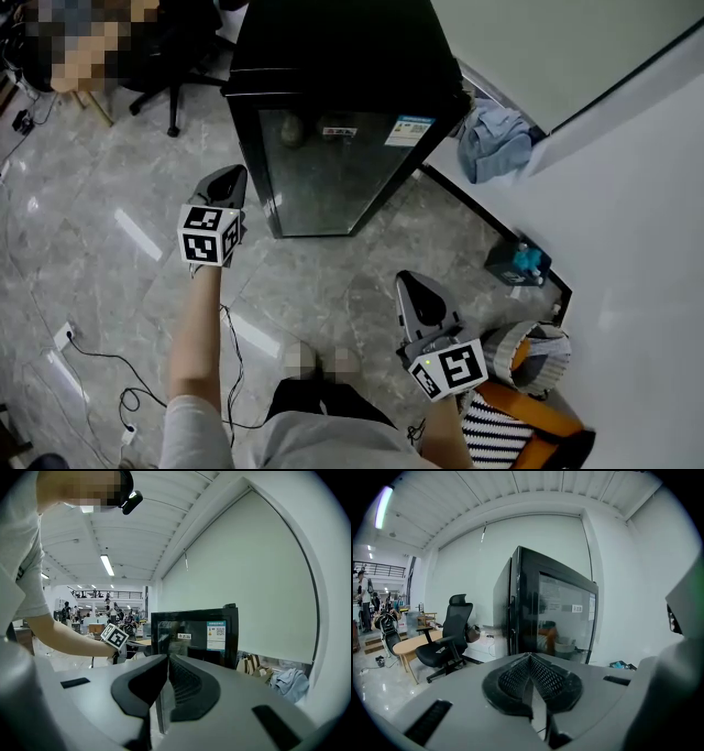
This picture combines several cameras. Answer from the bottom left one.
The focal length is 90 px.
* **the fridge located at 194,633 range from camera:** 33.5 centimetres
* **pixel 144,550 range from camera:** 205.2 centimetres
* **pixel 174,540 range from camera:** 172.6 centimetres
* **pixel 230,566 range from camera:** 93.4 centimetres
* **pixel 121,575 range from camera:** 319.0 centimetres
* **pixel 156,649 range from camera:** 40.6 centimetres
